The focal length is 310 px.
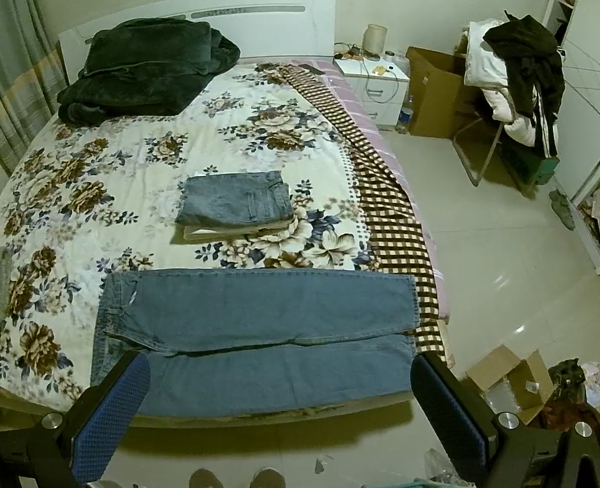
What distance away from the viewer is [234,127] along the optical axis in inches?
50.03

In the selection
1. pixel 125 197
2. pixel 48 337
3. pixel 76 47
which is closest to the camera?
pixel 48 337

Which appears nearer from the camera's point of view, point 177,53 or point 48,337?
point 48,337

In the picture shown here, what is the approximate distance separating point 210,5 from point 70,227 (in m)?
1.634

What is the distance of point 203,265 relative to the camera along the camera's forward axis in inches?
35.35

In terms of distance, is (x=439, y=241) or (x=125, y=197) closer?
(x=125, y=197)

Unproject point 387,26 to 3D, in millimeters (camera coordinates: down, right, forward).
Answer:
(-1648, 671, 1837)

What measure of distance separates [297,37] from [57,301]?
205.6cm

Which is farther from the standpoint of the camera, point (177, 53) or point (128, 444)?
point (177, 53)

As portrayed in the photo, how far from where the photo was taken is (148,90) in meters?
1.270

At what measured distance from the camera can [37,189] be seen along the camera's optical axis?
101.4cm

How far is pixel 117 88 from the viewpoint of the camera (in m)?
1.244

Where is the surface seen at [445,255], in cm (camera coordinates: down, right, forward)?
(5.6, 84.6, 164.3)

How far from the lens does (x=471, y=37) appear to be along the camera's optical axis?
148.7cm

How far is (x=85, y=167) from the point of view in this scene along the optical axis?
1.098 m

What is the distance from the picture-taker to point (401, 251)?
0.966 meters

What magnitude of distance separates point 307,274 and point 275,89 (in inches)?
43.35

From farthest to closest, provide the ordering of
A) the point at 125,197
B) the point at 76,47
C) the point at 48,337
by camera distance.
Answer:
the point at 76,47, the point at 125,197, the point at 48,337

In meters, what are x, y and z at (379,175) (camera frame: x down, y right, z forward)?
(-0.268, 0.308, 1.153)

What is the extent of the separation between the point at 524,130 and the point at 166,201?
2051mm

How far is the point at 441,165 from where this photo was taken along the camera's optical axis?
6.927 feet

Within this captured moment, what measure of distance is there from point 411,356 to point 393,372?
75 millimetres

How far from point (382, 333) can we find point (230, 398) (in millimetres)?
460
